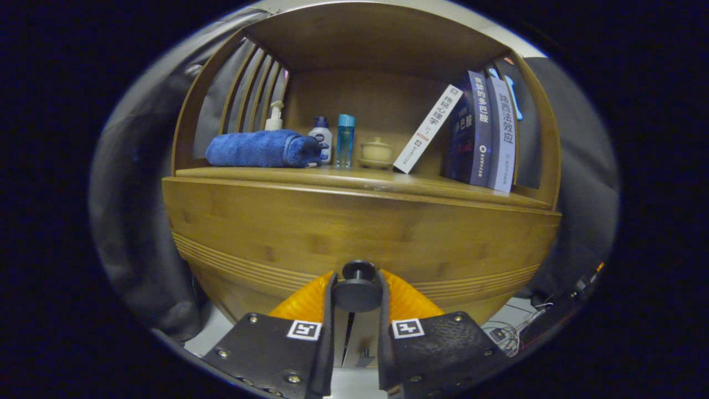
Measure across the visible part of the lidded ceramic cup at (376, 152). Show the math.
Actual size ≈ 6.5 cm
Opposite edges: (360, 152), (391, 152)
Size in the image = 391 − 360 = 31 px
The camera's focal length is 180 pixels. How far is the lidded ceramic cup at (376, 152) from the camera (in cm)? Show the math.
Depth = focal length × actual size ÷ size in the image = 180 × 6.5 ÷ 31 = 37.7 cm
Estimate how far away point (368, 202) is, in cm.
14.2
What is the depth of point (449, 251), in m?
0.151
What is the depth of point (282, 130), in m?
0.224
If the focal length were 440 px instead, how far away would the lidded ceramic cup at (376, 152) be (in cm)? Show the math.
Depth = focal length × actual size ÷ size in the image = 440 × 6.5 ÷ 31 = 92.3 cm
